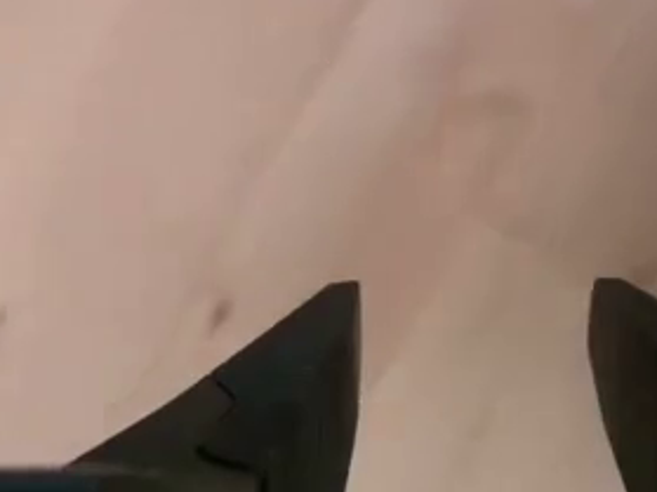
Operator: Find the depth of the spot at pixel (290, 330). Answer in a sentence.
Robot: From the lens, the spot at pixel (290, 330) is about 0.089 metres away.
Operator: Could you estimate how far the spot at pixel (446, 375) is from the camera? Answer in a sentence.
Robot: Seen from the camera, the spot at pixel (446, 375) lies at a depth of 0.175 metres.
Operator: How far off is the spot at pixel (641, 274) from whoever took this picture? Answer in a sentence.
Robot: Judging by eye, the spot at pixel (641, 274) is 0.172 metres from the camera.
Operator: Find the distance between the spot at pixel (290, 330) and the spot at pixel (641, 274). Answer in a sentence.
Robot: The spot at pixel (641, 274) lies at a distance from the spot at pixel (290, 330) of about 0.113 metres.
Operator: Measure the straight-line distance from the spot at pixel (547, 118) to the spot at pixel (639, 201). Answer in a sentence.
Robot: The distance of the spot at pixel (547, 118) from the spot at pixel (639, 201) is about 0.029 metres.
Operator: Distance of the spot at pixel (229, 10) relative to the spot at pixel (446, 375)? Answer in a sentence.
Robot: Going straight from the spot at pixel (446, 375) to the spot at pixel (229, 10) covers 0.096 metres.
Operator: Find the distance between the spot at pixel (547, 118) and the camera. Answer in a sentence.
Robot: The camera is separated from the spot at pixel (547, 118) by 0.170 metres.
